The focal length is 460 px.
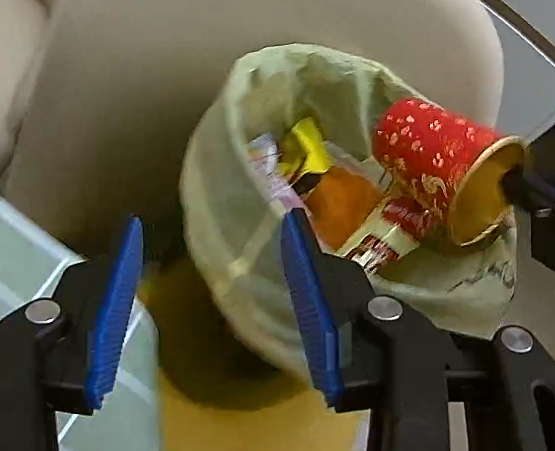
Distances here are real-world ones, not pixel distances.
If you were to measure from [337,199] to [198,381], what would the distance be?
0.715ft

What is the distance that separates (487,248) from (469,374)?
22.3cm

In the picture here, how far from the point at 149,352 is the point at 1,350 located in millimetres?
163

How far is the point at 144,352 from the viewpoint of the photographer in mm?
218

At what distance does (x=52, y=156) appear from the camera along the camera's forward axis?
0.33m

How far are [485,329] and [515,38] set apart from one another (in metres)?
0.61

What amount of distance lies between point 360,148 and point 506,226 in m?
0.14

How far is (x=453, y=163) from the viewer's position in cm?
24.4

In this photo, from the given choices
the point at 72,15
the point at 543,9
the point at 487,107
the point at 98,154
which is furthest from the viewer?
the point at 543,9

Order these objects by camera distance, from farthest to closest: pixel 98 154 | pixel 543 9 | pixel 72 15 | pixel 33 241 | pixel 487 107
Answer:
pixel 543 9 > pixel 487 107 > pixel 98 154 > pixel 72 15 > pixel 33 241

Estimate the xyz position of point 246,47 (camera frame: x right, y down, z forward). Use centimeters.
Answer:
(-2.0, -12.3, 29.8)

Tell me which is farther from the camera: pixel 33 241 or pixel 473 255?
pixel 473 255

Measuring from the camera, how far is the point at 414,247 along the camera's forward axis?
0.30 metres

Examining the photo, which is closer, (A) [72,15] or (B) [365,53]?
(A) [72,15]

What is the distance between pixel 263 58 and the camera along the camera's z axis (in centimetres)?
27.6

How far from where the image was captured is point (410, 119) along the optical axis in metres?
0.27

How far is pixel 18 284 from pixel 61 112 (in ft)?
0.51

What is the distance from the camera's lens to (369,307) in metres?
0.09

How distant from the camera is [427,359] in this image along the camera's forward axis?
7.3 centimetres

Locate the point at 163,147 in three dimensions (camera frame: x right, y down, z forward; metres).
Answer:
(-0.087, -0.059, 0.335)

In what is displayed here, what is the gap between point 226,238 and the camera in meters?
0.23

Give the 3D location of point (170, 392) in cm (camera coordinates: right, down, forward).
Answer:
(-9.2, 16.0, 39.9)

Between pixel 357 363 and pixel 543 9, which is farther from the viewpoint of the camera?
pixel 543 9
